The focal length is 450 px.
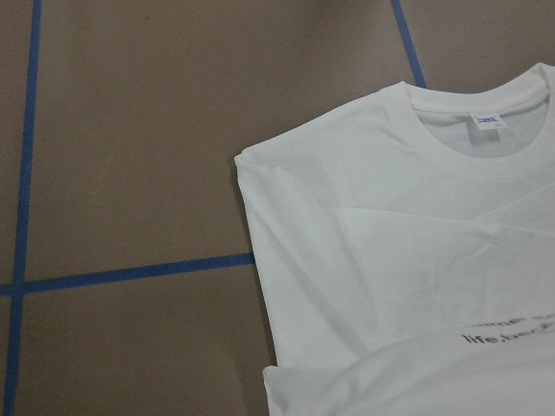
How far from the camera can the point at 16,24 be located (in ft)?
1.619

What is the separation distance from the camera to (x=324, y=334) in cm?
36.7

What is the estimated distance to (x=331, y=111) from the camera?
0.451 metres

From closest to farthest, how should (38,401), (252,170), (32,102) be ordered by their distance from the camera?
(38,401) → (252,170) → (32,102)

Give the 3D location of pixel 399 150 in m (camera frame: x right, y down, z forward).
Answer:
(0.118, -0.055, 0.435)

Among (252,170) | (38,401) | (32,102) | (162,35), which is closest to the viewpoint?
(38,401)

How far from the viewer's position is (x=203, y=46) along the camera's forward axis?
48.4cm

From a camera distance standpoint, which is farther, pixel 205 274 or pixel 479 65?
pixel 479 65

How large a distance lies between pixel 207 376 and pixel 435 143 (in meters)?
0.300

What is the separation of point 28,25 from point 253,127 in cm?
28.0

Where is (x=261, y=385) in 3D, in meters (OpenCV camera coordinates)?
(-0.013, 0.142, 0.354)

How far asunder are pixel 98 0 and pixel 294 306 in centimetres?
40.3

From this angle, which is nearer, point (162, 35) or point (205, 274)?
point (205, 274)

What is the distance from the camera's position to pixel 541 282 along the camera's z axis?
383mm

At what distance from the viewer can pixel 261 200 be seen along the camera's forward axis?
41.3 centimetres

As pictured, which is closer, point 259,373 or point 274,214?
point 259,373

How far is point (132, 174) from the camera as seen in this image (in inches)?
16.73

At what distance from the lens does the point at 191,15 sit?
0.500m

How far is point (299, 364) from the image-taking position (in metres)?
0.357

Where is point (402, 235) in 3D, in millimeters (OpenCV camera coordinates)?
(112, 25, 400)

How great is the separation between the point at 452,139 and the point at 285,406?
0.310 m

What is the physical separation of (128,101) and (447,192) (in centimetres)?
32.5

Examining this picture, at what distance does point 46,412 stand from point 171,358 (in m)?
0.103
